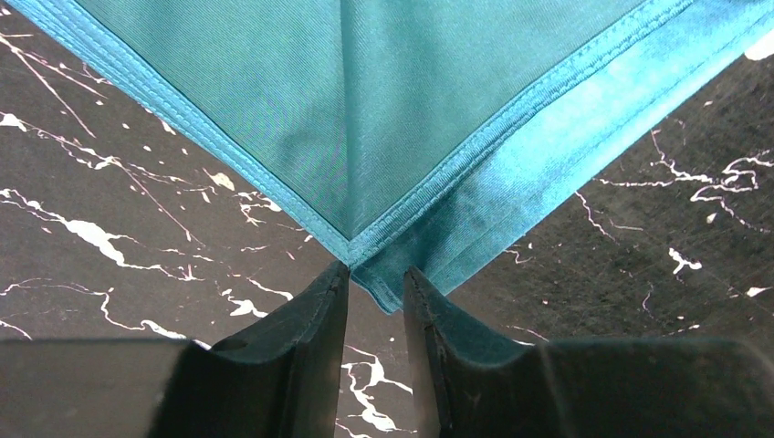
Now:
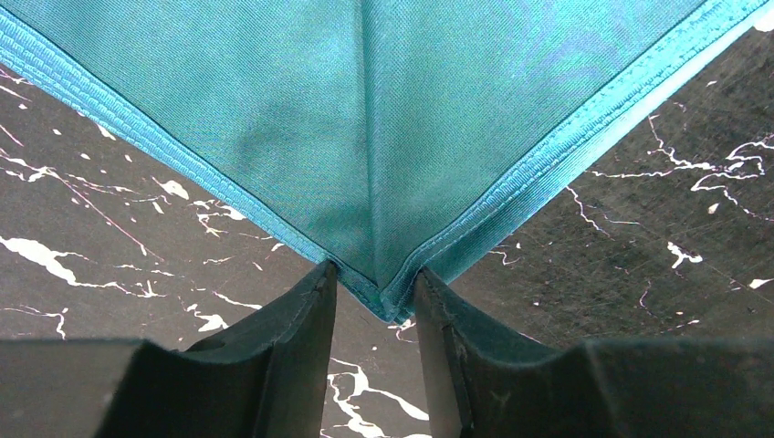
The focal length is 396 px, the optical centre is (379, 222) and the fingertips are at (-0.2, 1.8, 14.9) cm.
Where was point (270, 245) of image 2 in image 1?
[303, 236]
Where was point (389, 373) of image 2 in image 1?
[404, 365]
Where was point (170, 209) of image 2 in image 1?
[216, 199]
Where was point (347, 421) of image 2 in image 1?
[361, 411]
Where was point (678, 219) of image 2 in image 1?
[679, 227]
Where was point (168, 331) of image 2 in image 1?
[202, 314]
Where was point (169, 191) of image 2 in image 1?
[217, 182]
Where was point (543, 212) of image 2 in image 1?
[554, 215]
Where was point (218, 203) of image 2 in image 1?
[260, 195]
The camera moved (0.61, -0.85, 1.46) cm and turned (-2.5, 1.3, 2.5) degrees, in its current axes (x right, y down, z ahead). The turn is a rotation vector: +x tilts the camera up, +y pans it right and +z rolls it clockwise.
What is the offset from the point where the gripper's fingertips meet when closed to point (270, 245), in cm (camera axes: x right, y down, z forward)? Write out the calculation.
Match in image 1: (303, 236)
Lens distortion: small
With the camera's turn undone = (303, 236) rotated by (2.5, -1.3, -2.5) degrees = (294, 222)
Disparity in x = 294 - 270 = 24 px
Pixels from centre = 294 - 379 = -85 px
Depth = (focal length * move right - pixels from centre * move ahead) / disparity = (396 * 0.61 - (-85) * 1.46) / 24 = (241.56 - (-124.1)) / 24 = 365.66 / 24 = 15.2 cm
Right of the camera = (x - centre x) * depth / focal length = (270 - 379) * 15.2 / 396 = -4.2 cm
Down from the camera = (y - centre y) * depth / focal length = (245 - 222) * 15.2 / 396 = 0.9 cm
From the fingertips = (right, down, depth) - fingertips = (-4.2, 0.9, 15.2) - (-0.2, 1.8, 14.9) = (-4.0, -0.9, 0.3) cm
Between the fingers? maybe
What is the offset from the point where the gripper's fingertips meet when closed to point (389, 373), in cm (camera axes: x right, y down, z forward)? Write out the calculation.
Match in image 1: (404, 365)
Lens distortion: small
With the camera's turn undone = (404, 365) rotated by (2.5, -1.3, -2.5) degrees = (400, 345)
Disparity in y = 345 - 373 = -28 px
Pixels from centre = 345 - 222 = 123 px
Depth = (focal length * move down - pixels from centre * move ahead) / disparity = (396 * (-0.85) - 123 * 1.46) / (-28) = (-336.6 - 179.58) / (-28) = -516.18 / (-28) = 18.4 cm
Right of the camera = (x - centre x) * depth / focal length = (389 - 379) * 18.4 / 396 = 0.5 cm
Down from the camera = (y - centre y) * depth / focal length = (373 - 222) * 18.4 / 396 = 7.0 cm
From the fingertips = (right, down, depth) - fingertips = (0.5, 7.0, 18.4) - (-0.2, 1.8, 14.9) = (0.7, 5.2, 3.5) cm
Between the fingers? no
